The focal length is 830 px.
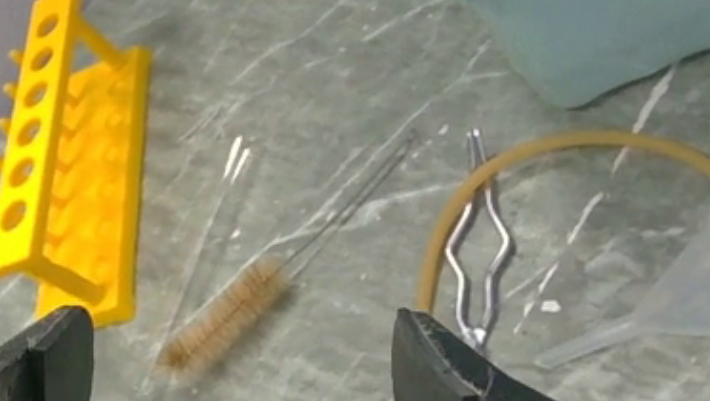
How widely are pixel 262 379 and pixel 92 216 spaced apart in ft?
0.641

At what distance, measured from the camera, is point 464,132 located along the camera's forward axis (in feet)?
1.576

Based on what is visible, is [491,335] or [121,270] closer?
[491,335]

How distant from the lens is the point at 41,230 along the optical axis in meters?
0.474

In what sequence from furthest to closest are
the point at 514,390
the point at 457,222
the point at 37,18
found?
the point at 37,18 > the point at 457,222 > the point at 514,390

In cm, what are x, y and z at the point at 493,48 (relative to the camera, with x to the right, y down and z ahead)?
(7.9, -8.8, 49.9)

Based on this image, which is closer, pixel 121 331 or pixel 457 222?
pixel 457 222

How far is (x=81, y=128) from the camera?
62.4 cm

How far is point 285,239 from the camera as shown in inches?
19.70

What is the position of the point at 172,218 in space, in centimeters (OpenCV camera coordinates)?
(-12.5, 1.2, 55.3)

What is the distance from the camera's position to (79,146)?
616mm

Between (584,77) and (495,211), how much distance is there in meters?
0.080

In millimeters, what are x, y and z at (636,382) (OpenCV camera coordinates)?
(122, 80, 375)

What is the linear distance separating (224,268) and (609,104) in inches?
9.49

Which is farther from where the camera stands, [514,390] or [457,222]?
[457,222]

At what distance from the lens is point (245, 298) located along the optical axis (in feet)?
1.541

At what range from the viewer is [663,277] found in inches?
15.40

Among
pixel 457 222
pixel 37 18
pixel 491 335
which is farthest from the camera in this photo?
pixel 37 18

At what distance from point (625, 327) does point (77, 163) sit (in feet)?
1.333

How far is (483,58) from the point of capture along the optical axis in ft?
1.638

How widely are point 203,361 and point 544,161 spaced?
0.217 metres

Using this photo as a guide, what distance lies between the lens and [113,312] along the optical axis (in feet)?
1.712

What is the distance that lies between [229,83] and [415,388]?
49.2cm
